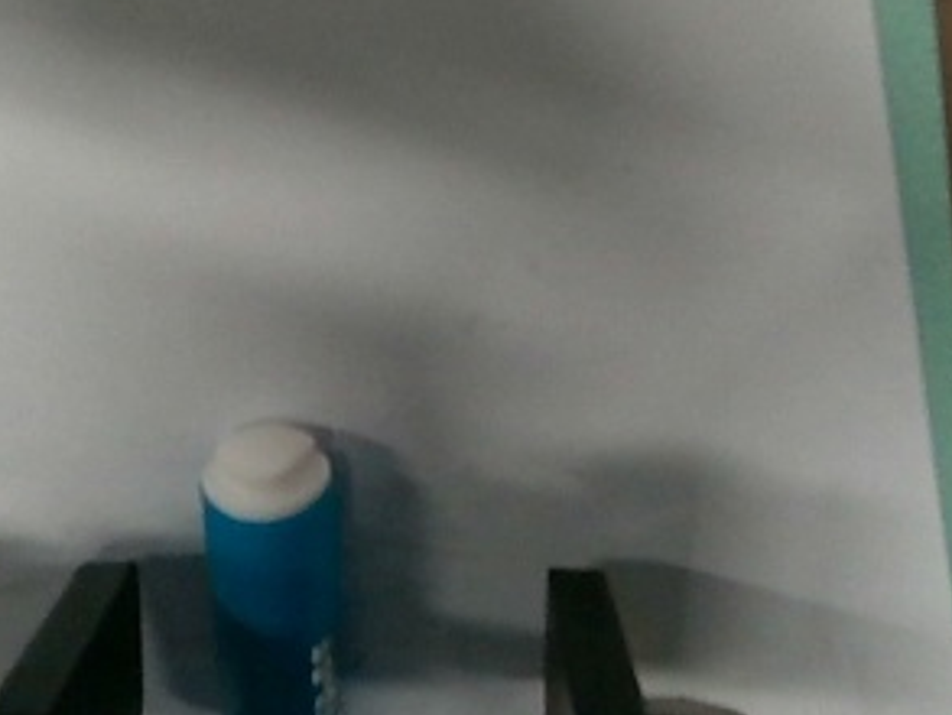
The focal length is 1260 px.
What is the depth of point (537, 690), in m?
0.167
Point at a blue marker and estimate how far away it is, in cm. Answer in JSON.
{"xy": [274, 677], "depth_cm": 15.1}
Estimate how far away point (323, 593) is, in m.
0.150
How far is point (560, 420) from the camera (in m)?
0.156
